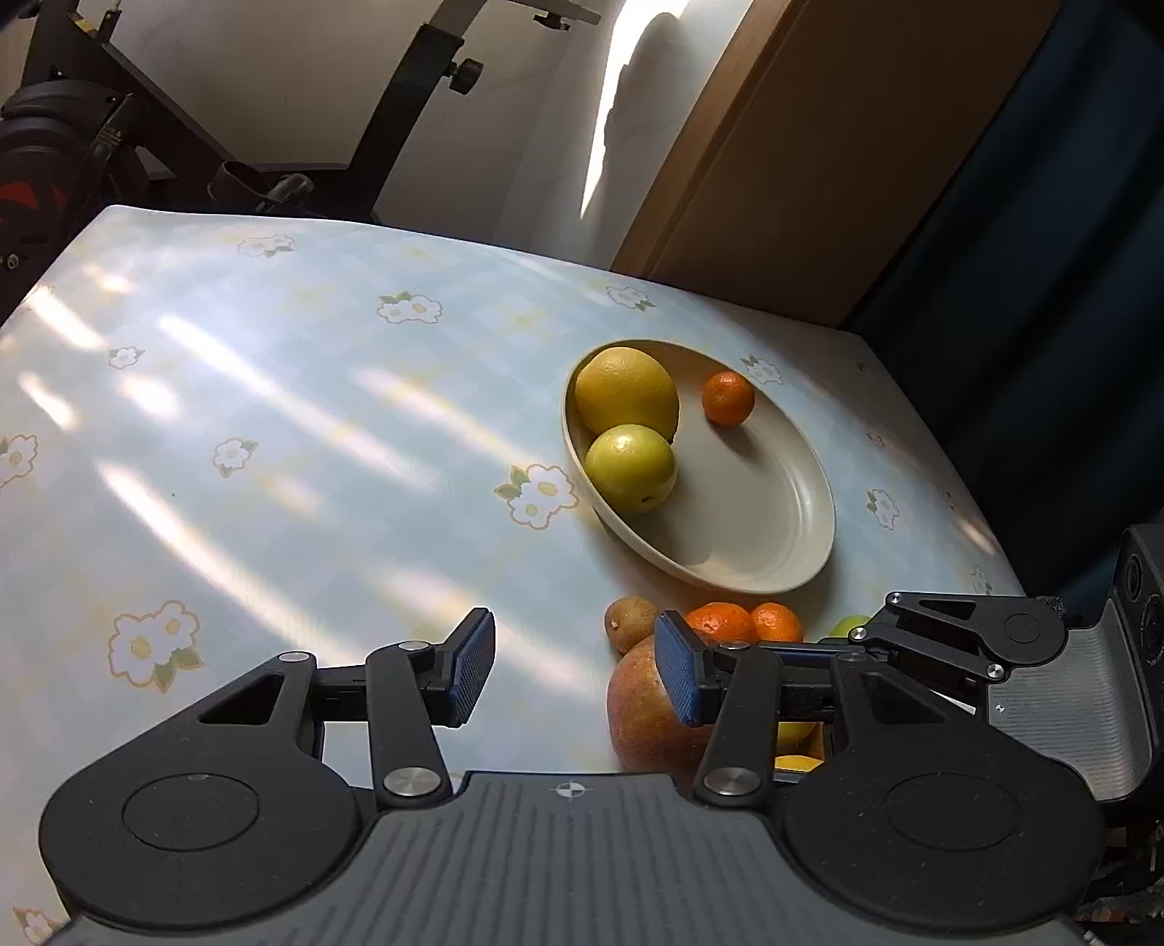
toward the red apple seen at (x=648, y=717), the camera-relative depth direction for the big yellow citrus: closer
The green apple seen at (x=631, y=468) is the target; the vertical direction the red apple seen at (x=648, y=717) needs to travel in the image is up.
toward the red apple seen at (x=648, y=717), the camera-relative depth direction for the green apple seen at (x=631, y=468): closer
